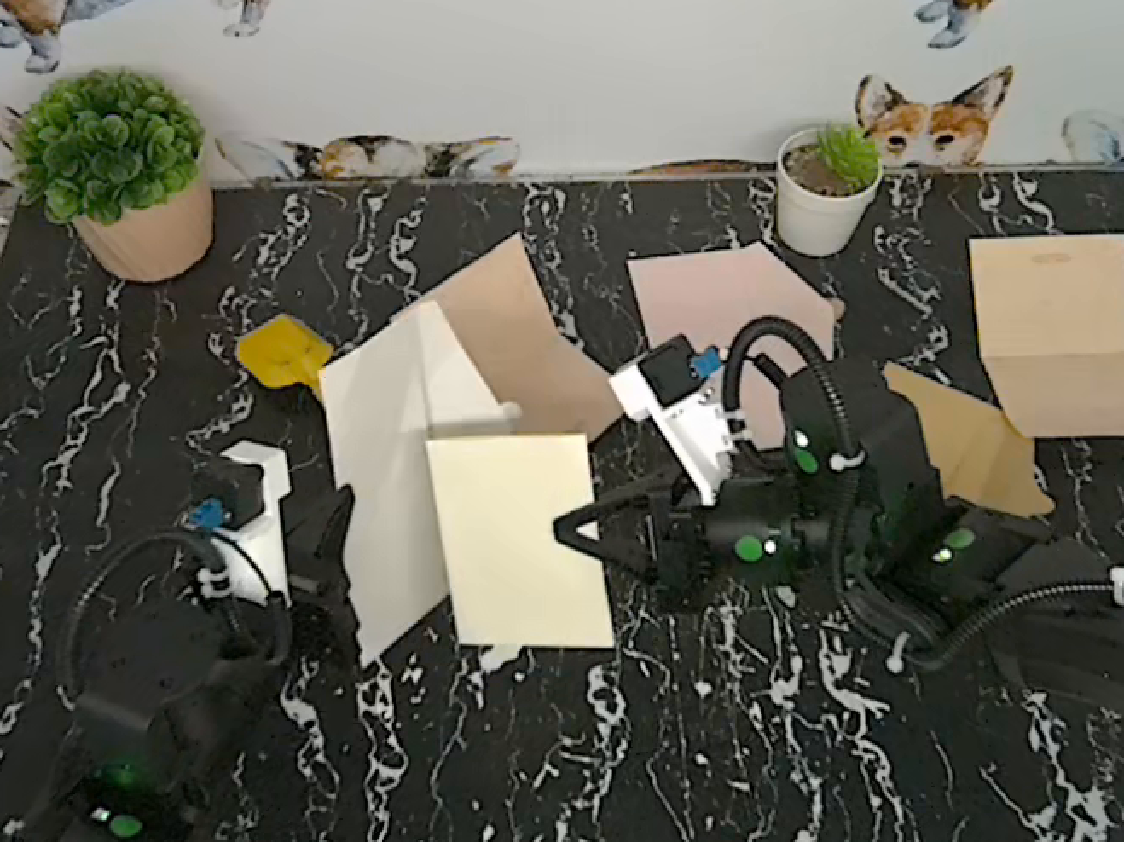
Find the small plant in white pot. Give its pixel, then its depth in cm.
(828, 174), 113.1 cm
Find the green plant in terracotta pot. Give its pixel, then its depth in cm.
(113, 157), 103.6 cm
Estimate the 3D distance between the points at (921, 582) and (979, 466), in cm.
42.6
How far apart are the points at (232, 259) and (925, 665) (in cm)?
75.8
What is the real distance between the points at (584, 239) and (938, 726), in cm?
52.3
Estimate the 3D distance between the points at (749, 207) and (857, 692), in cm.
48.7
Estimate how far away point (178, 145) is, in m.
1.06
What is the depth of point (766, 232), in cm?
120.3
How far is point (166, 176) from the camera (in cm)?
105.8
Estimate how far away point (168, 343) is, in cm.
112.6
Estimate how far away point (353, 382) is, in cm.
79.9
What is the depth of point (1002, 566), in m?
0.62
